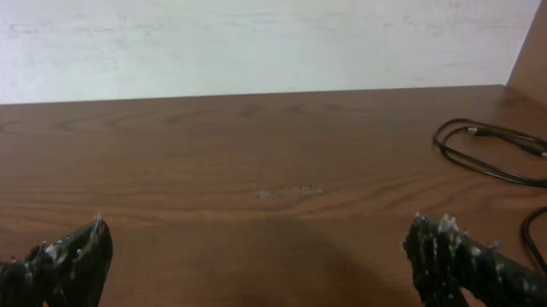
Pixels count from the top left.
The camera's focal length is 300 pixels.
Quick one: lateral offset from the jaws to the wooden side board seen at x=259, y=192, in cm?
right by 0.6
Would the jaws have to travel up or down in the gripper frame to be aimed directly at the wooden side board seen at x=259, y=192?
down
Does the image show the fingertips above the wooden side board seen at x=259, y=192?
no
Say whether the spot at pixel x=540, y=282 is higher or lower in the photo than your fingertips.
lower
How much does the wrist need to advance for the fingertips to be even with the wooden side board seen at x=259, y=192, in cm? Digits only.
23.2
